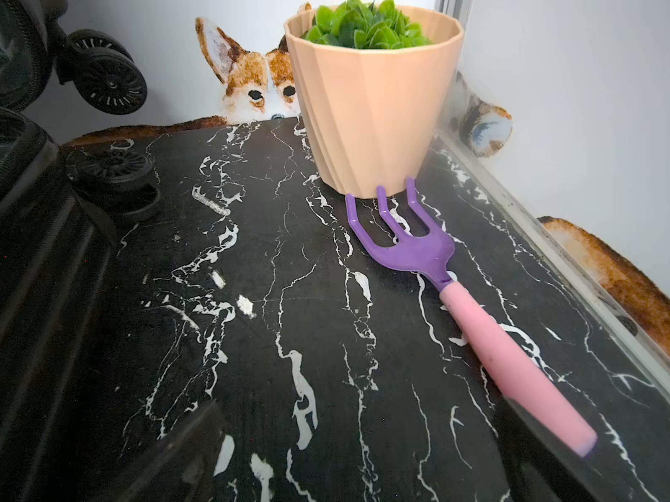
The black caster wheel seen at [117, 171] is the target. How far do I shift sideways and vertically to align? -> 20.7 centimeters to the left and 4.0 centimeters up
Compute the distance along the gripper's forward axis from the finger tips to the black caster wheel seen at [117, 171]. -> 17.7 centimeters
